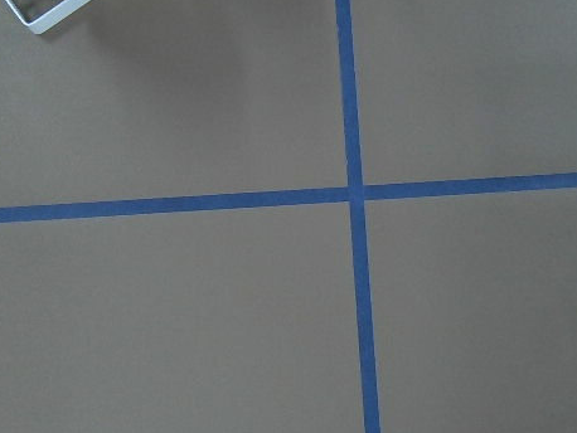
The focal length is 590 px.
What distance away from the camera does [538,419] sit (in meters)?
0.370

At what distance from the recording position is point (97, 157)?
396 mm

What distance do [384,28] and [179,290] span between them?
222 mm

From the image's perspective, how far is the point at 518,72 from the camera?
393mm

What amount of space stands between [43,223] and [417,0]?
0.951ft

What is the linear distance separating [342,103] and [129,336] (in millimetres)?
208

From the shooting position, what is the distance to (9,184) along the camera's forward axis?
1.298 feet

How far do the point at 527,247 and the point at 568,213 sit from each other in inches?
1.42

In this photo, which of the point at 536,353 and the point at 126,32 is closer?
the point at 536,353

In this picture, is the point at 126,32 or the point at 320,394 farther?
the point at 126,32

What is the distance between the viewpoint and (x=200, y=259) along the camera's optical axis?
0.387 m

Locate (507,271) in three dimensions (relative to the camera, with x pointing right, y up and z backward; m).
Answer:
(0.144, -0.036, -0.380)

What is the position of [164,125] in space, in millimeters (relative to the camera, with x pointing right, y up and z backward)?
(-82, 60, -397)

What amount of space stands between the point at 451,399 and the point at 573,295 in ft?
0.350

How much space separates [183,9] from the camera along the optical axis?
1.326 feet

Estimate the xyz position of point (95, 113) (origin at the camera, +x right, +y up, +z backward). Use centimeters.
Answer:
(-12.8, 6.8, -39.9)

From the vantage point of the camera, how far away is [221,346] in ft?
1.249

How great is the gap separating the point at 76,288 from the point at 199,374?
9.8 cm

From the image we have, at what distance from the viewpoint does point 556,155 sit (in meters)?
0.387

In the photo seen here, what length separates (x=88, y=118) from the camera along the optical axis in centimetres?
39.8

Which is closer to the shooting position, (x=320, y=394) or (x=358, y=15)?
(x=320, y=394)
